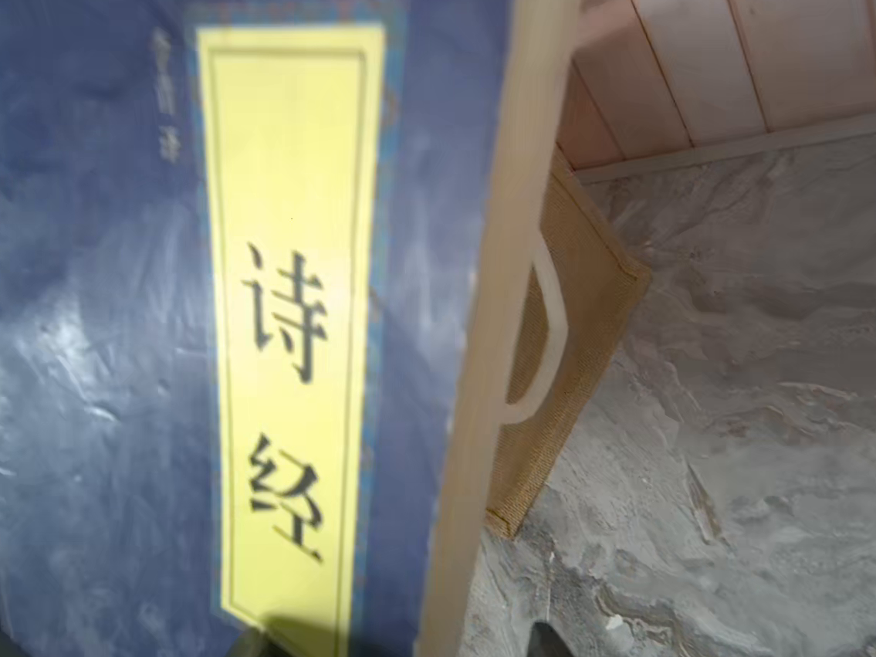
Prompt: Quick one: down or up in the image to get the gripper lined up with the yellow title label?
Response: Up

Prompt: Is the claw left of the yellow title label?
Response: No

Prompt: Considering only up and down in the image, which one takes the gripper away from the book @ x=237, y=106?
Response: Down

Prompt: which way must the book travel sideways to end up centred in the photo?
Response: Right

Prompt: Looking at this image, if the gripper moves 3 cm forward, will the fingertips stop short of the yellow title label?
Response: No

